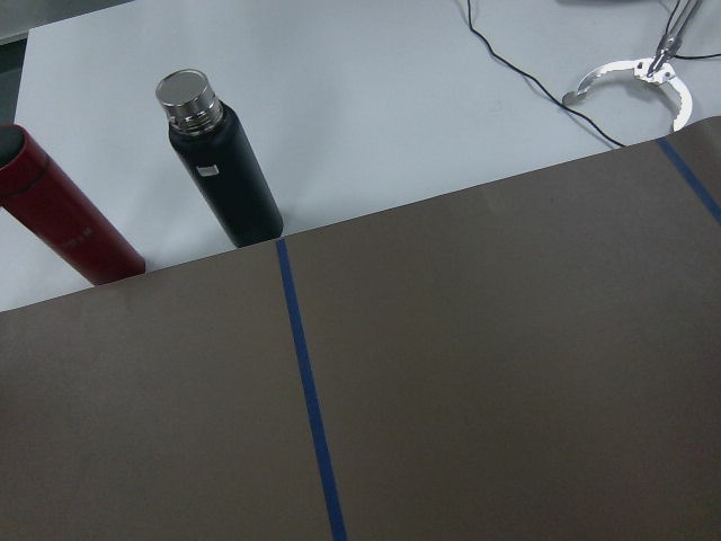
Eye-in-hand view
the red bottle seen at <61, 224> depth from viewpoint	17.8 in
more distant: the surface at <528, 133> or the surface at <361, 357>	the surface at <528, 133>
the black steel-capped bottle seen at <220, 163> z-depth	18.1 in
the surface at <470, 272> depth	17.6 in
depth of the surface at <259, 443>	15.9 in
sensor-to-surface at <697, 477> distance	13.8 in
